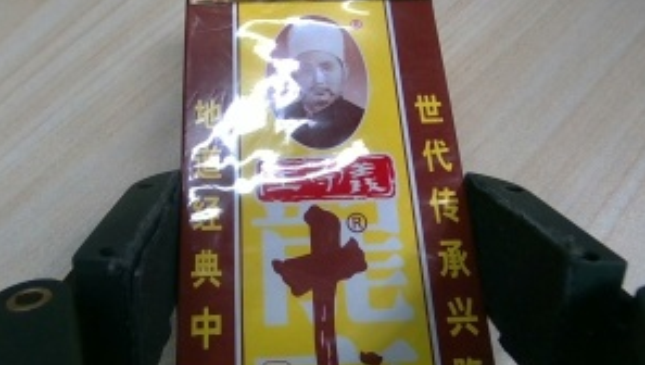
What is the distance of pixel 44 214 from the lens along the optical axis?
0.375 ft

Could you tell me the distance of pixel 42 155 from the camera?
0.390ft

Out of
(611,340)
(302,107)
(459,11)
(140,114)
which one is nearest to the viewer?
(611,340)

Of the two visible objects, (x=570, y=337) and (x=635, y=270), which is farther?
(x=635, y=270)

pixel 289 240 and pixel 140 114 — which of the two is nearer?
pixel 289 240

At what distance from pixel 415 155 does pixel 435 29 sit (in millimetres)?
29

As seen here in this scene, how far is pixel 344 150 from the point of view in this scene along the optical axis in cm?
8.8

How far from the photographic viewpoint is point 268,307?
77 millimetres

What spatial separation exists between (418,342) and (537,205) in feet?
0.10

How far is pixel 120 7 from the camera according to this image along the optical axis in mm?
135

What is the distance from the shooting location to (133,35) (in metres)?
0.13

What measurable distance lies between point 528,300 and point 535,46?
96 millimetres

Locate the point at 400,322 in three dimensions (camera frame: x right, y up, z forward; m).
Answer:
(0.013, -0.023, 0.079)

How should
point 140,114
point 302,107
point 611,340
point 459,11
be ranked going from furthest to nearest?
point 459,11, point 140,114, point 302,107, point 611,340

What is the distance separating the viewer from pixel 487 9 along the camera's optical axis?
147 mm

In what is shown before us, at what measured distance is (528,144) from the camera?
0.14m

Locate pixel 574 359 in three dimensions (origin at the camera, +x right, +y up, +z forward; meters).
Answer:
(0.036, -0.026, 0.071)

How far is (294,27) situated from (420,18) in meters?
0.03

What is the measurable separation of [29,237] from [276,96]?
0.07m

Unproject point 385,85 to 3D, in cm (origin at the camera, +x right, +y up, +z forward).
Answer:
(1.2, 1.9, 9.3)

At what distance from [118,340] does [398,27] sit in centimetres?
7.7

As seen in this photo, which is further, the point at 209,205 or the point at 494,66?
the point at 494,66

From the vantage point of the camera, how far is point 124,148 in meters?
0.12
